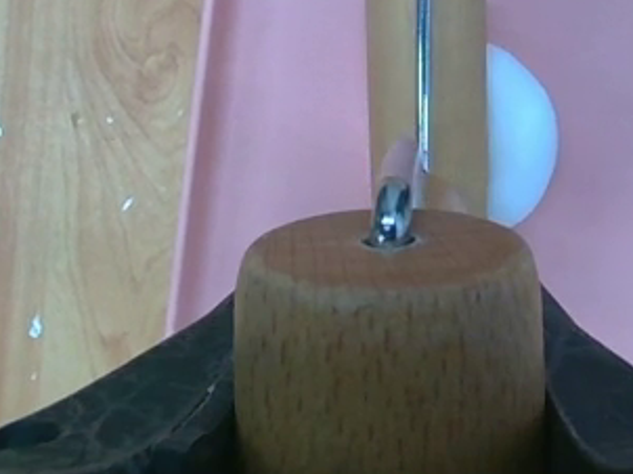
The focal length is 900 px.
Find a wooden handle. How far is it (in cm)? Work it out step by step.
Position in the image: (388, 336)
Edges: (242, 441), (541, 441)
Span in the image = 541 - 242 = 299 px
True span ~ 2.9 cm
Depth = focal length * true span / span in the image = 900 * 2.9 / 299 = 8.7 cm
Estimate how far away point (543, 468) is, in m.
0.089
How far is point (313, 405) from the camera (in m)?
0.083
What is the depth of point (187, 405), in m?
0.085
